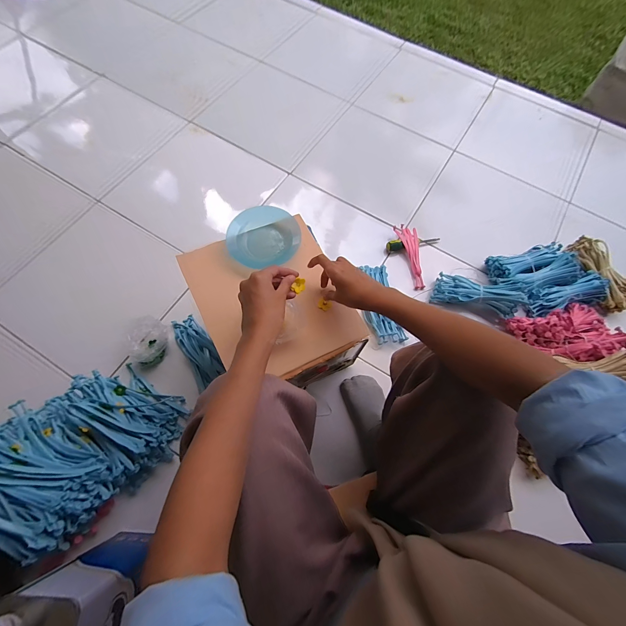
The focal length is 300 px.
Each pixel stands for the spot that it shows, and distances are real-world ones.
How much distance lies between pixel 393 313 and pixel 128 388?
1.920 feet

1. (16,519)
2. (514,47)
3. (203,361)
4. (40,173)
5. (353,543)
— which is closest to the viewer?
(353,543)

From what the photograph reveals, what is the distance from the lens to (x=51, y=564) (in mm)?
552

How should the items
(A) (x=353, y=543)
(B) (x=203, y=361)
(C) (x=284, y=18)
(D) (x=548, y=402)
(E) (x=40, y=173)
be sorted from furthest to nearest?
1. (C) (x=284, y=18)
2. (E) (x=40, y=173)
3. (B) (x=203, y=361)
4. (A) (x=353, y=543)
5. (D) (x=548, y=402)

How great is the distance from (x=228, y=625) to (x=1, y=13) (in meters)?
2.060

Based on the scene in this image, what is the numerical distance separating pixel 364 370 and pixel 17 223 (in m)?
0.999

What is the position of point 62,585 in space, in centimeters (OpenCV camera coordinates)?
(-32.8, 35.8, 39.0)

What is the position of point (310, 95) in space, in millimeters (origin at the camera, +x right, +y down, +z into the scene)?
(-8, -760, 1069)

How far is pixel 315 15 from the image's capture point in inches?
46.80

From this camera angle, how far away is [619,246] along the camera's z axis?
3.184 feet

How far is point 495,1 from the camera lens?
5.326ft

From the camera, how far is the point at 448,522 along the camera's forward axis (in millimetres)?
378

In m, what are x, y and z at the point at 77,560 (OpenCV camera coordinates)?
(-0.364, 0.386, 0.463)

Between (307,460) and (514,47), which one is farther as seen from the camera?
(514,47)

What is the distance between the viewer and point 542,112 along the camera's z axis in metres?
1.006

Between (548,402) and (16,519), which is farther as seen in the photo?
(16,519)

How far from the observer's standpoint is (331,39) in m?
1.148

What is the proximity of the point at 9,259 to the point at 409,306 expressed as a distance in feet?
3.323

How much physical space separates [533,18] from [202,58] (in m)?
1.744

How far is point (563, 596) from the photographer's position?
143 mm

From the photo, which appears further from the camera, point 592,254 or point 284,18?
point 284,18

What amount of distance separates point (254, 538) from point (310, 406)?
0.162 meters

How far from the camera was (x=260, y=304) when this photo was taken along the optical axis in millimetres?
357
